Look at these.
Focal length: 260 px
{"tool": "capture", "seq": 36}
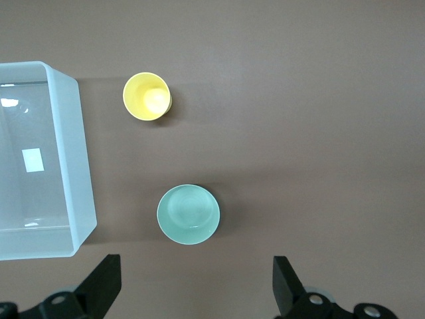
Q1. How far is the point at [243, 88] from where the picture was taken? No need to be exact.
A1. approximately 491 mm

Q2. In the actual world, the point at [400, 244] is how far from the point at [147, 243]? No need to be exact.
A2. approximately 553 mm

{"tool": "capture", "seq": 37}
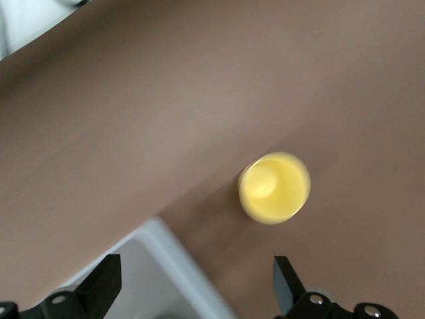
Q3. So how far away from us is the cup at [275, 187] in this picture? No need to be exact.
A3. approximately 375 mm

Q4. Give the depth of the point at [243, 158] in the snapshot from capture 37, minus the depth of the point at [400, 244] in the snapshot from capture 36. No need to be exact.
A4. -185 mm

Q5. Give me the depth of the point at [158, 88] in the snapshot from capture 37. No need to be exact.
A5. approximately 359 mm

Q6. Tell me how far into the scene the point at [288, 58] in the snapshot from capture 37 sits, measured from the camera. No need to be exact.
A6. approximately 366 mm

